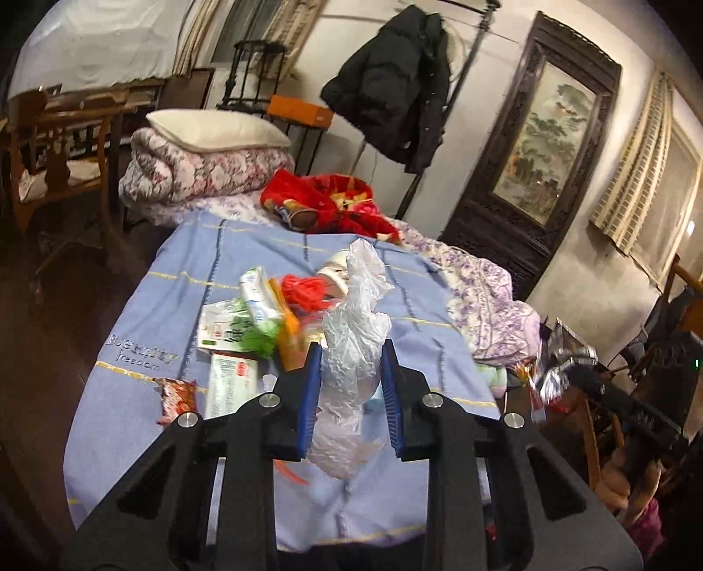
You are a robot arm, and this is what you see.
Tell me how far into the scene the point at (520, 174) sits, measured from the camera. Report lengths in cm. Roughly 107.6 cm from the viewpoint.
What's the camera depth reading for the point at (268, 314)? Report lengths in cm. I'd say 21.9 cm.
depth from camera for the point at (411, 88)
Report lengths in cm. Close to 77.7 cm.
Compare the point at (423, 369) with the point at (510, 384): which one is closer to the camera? The point at (423, 369), I think.
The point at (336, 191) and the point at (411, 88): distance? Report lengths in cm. 53.7 cm or so.
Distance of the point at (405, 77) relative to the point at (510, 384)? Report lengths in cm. Approximately 102.5 cm.
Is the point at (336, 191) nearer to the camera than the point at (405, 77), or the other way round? The point at (405, 77) is closest.
